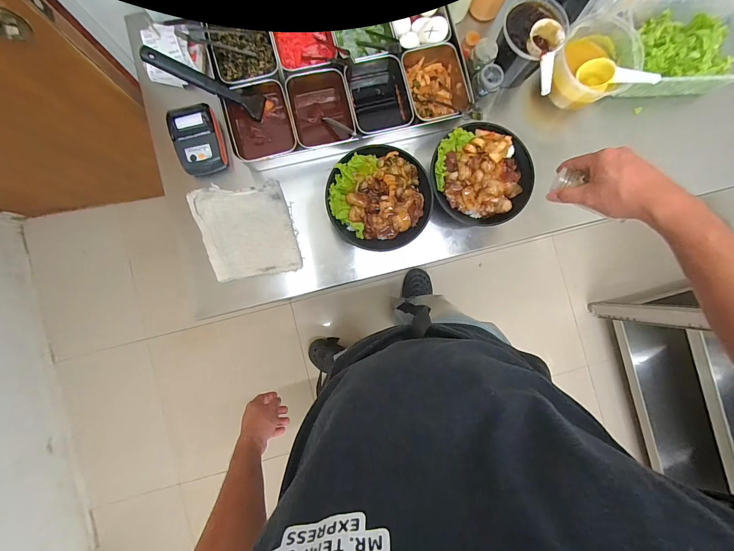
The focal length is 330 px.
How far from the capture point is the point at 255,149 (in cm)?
58.1

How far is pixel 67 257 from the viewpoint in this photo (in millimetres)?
1166

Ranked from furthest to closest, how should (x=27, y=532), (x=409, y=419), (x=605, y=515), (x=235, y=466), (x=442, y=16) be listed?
(x=27, y=532) > (x=442, y=16) > (x=235, y=466) > (x=409, y=419) > (x=605, y=515)

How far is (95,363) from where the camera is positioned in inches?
46.81

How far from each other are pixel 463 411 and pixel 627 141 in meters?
0.84

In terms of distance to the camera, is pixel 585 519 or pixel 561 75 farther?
pixel 561 75

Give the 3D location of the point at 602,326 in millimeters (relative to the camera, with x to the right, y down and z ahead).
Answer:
(989, 214, 1380)

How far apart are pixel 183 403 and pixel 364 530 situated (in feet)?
4.81

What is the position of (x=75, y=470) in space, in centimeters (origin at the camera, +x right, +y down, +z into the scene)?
(-109.7, 73.2, 123.8)

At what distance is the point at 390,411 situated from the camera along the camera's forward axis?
0.26m

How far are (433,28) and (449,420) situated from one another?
0.62 meters

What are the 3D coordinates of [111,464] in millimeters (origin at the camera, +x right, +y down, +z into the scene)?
(-998, 738, 1284)

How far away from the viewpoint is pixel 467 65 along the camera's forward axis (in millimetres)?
578

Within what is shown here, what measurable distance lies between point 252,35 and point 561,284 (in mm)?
1428

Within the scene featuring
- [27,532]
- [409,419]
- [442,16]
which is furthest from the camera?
[27,532]

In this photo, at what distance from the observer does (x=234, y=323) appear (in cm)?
145.3

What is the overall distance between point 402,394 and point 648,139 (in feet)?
3.00

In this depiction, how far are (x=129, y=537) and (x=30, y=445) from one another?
57.3cm

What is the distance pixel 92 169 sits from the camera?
109.7cm

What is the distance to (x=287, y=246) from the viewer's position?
23.64 inches

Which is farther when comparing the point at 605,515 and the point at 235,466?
the point at 235,466

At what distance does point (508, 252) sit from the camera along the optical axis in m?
1.45
